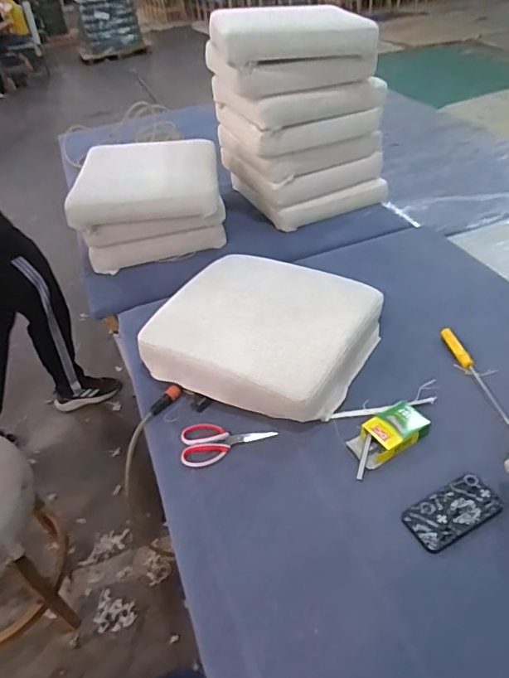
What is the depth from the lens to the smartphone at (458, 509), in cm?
84.3
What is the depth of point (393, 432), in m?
0.941
